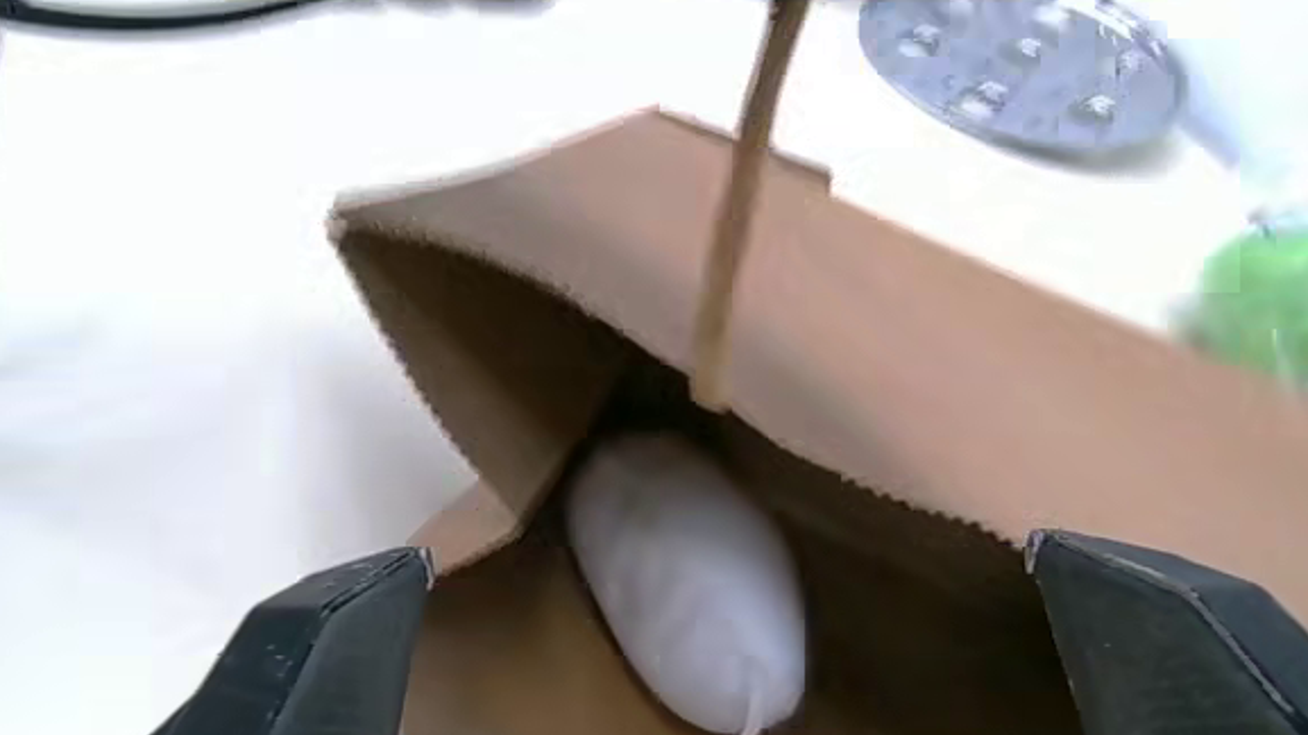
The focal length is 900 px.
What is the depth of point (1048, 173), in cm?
44.2
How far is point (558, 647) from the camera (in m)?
0.210
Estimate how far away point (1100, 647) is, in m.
0.087
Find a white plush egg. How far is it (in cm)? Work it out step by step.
Position in the image: (683, 579)
Endpoints: (605, 621), (801, 597)
Size in the image = sqrt((801 - 605)^2 + (621 - 597)^2) = 197 px
Physical size ≈ 4.5 cm
Depth = focal length * physical size / size in the image = 900 * 4.5 / 197 = 20.6 cm
